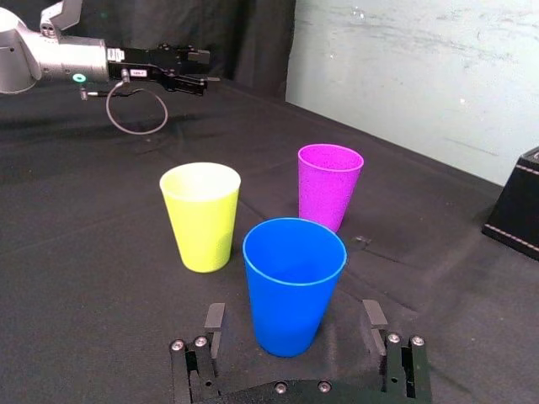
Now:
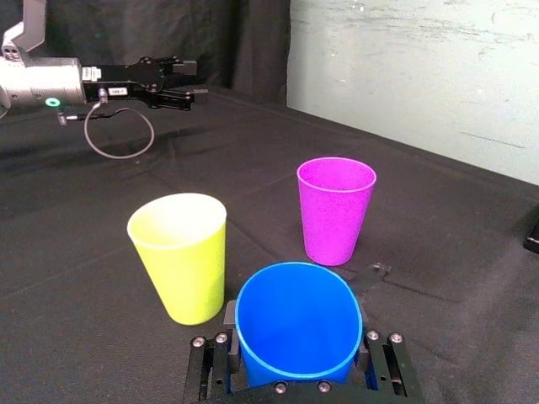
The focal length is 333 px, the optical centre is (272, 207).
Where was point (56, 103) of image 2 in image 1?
[82, 78]
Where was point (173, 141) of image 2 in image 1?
[180, 125]
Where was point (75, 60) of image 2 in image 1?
[102, 41]
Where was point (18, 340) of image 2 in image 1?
[57, 275]
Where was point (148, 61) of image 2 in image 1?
[166, 47]
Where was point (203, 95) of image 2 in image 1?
[214, 83]
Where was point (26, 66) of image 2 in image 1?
[59, 43]
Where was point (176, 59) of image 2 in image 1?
[191, 48]
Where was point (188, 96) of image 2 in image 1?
[202, 82]
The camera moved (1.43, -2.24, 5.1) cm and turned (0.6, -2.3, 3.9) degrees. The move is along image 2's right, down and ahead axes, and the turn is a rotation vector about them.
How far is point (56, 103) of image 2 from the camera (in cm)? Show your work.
Match in image 1: (82, 78)
Lens distortion: small
With the camera's turn undone = (82, 78) rotated by (-0.6, 2.3, -3.9) degrees = (92, 97)
Parallax in x = 92 - 56 = 36 px
Pixels from centre = 92 - 272 = -180 px
Depth = (focal length * move right - pixels from centre * move ahead) / parallax = (333 * 1.43 - (-180) * 5.1) / 36 = (476.19 - (-918)) / 36 = 1394.19 / 36 = 38.7 cm
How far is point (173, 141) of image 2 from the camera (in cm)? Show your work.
Match in image 1: (180, 125)
Lens distortion: small
With the camera's turn undone = (180, 125) rotated by (-0.6, 2.3, -3.9) degrees = (189, 135)
Parallax in x = 189 - 173 = 16 px
Pixels from centre = 189 - 272 = -83 px
Depth = (focal length * move right - pixels from centre * move ahead) / parallax = (333 * 1.43 - (-83) * 5.1) / 16 = (476.19 - (-423.3)) / 16 = 899.49 / 16 = 56.2 cm
